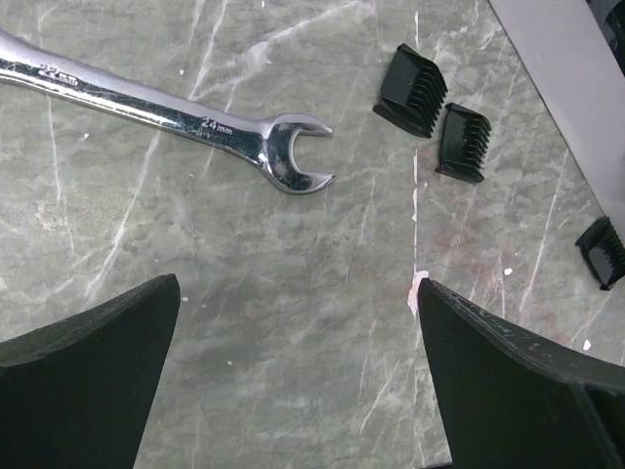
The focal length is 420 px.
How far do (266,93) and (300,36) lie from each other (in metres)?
0.044

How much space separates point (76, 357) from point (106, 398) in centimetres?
1.8

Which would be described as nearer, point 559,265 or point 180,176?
point 180,176

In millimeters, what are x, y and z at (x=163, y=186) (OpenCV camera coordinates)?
(-81, -26, 229)

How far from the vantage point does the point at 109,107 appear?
0.711 ft

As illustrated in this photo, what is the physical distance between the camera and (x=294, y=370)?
0.829 feet

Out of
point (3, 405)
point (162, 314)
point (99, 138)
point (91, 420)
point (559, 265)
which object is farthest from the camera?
point (559, 265)

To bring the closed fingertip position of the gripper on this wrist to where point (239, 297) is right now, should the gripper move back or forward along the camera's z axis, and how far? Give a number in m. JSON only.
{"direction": "forward", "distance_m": 0.093}

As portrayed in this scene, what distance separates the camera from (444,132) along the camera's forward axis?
0.943ft

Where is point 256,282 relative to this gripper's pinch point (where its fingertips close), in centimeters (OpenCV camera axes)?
(-2.7, 1.0, 9.7)

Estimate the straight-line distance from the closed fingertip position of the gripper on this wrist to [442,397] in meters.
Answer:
0.059

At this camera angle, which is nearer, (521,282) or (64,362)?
(64,362)

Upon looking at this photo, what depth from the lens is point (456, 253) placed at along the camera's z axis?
300 millimetres

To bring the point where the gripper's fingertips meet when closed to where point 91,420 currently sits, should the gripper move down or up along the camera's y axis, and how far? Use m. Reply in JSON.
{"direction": "down", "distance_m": 0.023}

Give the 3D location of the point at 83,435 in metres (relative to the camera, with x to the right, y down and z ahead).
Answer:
(-0.049, 0.043, 0.089)

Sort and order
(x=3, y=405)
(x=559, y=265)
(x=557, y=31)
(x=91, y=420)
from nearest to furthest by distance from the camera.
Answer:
(x=3, y=405) → (x=91, y=420) → (x=557, y=31) → (x=559, y=265)

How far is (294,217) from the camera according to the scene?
0.256 meters

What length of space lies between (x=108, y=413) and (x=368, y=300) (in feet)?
0.632

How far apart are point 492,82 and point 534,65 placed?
0.143 ft

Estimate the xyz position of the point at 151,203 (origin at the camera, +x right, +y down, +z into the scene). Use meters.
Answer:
(-0.086, -0.017, 0.227)

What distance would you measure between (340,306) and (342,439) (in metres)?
0.083

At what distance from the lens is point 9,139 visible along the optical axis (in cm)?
20.4

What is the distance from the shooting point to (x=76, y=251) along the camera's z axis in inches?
8.38

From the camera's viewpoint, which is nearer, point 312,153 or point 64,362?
point 64,362

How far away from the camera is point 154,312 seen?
12.8 cm

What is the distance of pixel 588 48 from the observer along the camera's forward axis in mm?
303

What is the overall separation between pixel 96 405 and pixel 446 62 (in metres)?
0.302
